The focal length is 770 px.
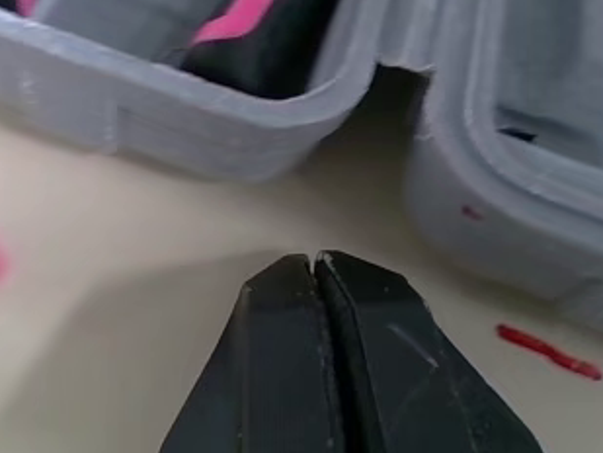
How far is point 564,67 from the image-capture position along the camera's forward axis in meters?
0.125

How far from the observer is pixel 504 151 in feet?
0.309

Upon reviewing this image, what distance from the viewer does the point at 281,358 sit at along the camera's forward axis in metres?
0.074

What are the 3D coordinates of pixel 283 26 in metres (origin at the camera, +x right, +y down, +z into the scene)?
(-0.002, -0.026, 0.100)

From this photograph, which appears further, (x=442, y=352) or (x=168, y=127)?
(x=168, y=127)

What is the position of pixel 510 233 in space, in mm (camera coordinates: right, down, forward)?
(25, 1, 97)

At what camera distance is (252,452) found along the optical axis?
62 mm

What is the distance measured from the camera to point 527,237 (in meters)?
0.096

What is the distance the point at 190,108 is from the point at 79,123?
1.9 centimetres

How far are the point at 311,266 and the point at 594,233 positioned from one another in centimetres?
3.6

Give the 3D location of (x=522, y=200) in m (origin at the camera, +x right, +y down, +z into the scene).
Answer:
(0.026, -0.003, 0.094)

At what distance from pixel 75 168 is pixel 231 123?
0.092 ft

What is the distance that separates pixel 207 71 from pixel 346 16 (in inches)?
0.83

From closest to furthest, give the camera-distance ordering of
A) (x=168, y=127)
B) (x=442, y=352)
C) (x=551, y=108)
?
(x=442, y=352)
(x=168, y=127)
(x=551, y=108)

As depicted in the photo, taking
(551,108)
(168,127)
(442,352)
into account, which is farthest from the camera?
(551,108)

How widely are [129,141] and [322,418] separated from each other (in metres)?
0.051

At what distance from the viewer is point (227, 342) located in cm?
8.3

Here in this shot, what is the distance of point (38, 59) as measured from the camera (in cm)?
8.9

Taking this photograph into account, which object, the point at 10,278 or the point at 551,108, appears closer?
the point at 10,278

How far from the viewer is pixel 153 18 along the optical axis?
111mm

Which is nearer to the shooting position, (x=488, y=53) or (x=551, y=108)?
(x=488, y=53)

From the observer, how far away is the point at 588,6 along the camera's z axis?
0.131 m
